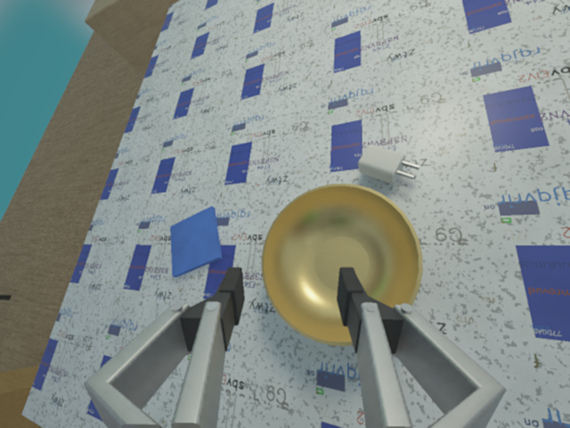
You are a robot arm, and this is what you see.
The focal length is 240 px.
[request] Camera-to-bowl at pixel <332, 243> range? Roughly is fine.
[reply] 289 millimetres.
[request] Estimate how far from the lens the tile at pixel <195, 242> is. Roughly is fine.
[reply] 372 millimetres.
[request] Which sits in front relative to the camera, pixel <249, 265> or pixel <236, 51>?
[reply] Pixel <249, 265>.
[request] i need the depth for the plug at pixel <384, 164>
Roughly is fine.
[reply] 272 millimetres.
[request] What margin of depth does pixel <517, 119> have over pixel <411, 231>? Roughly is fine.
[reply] 39 millimetres.
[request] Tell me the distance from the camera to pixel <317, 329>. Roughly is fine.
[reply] 237 millimetres.
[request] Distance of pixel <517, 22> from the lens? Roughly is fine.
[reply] 292 millimetres.
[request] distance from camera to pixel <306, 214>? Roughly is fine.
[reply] 294 millimetres.
